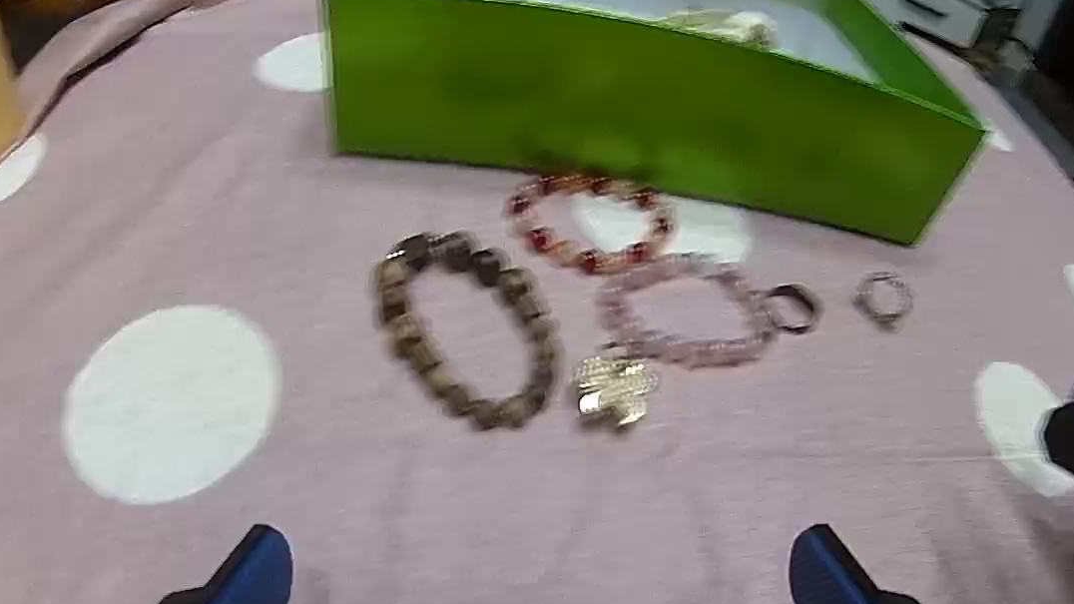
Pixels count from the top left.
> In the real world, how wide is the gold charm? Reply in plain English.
2.3 centimetres, roughly.
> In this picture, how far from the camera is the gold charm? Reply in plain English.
Its depth is about 17.7 centimetres.
